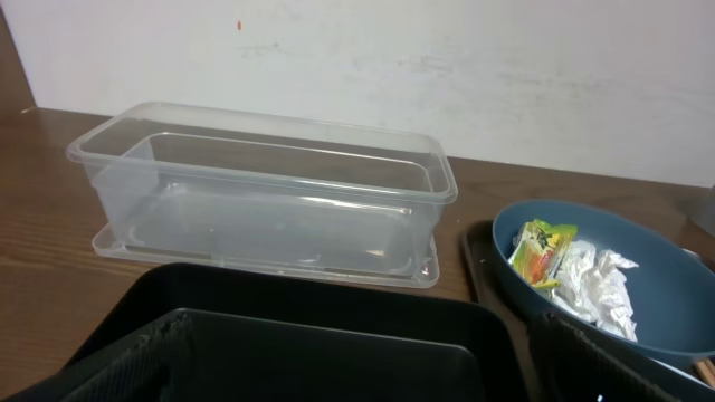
> Does the end effector need a leftward or rightward shift to align with the bowl at (x=671, y=283)?
right
> How much reach is still needed along the approach axis to get level with the bowl at (x=671, y=283) in centimeters?
~19.9 cm
